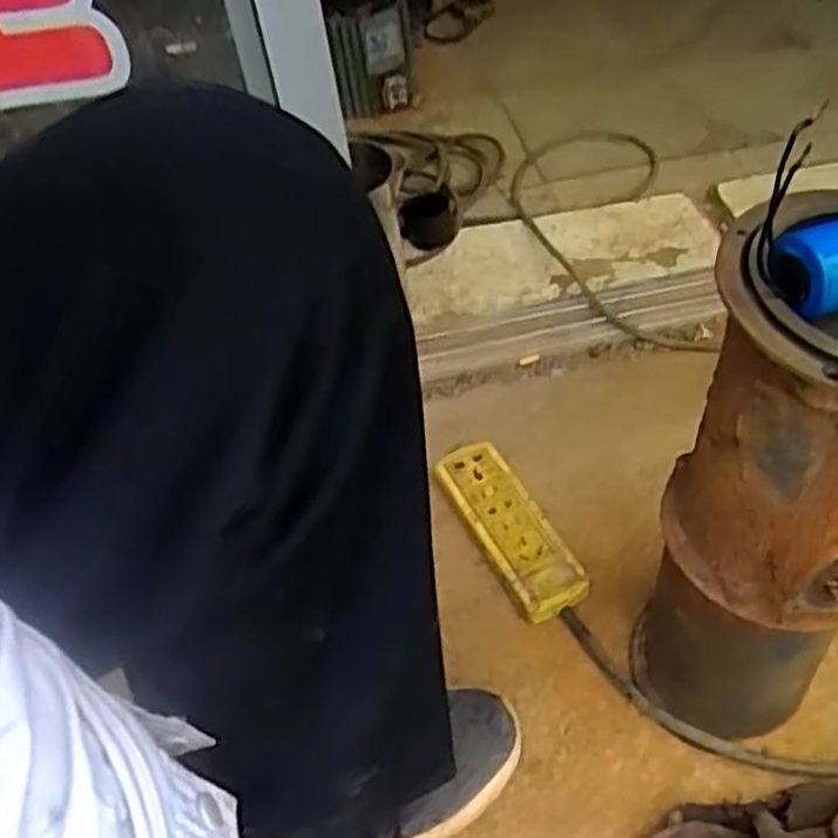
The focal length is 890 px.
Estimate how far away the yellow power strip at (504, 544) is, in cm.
74.7
